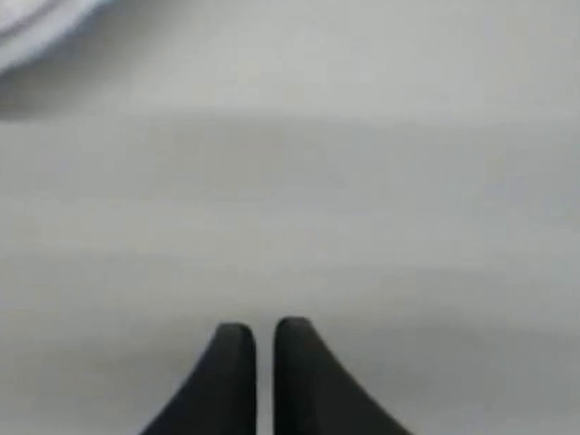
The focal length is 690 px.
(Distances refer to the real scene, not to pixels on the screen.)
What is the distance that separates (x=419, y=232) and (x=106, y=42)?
0.110m

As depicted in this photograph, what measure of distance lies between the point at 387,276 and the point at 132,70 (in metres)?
0.100

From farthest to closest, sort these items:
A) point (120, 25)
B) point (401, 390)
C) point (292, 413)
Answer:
1. point (401, 390)
2. point (120, 25)
3. point (292, 413)

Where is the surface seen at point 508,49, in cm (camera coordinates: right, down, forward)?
(6.3, -4.9, 20.7)

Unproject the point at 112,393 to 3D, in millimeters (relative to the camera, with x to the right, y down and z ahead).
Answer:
(-57, 57, 219)

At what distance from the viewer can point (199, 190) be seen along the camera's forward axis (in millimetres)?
209

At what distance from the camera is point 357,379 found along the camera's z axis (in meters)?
0.222

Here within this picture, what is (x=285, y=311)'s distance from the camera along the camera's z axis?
0.712ft

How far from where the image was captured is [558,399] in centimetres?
22.5

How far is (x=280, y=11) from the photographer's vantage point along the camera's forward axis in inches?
7.92

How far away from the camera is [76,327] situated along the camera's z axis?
0.215 metres

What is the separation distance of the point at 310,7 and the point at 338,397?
141 millimetres

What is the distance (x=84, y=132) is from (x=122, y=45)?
28mm

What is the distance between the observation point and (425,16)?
20.4cm

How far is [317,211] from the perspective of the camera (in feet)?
0.696

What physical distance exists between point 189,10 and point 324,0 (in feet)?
0.130

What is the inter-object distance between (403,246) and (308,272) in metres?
0.030

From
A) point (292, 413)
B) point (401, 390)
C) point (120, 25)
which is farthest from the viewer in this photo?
point (401, 390)

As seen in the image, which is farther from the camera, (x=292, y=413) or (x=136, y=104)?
(x=136, y=104)

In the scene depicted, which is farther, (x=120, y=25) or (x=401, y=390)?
(x=401, y=390)

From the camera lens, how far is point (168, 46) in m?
0.201

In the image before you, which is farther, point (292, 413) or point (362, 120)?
point (362, 120)

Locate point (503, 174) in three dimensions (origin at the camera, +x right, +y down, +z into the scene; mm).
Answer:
(64, -13, 213)
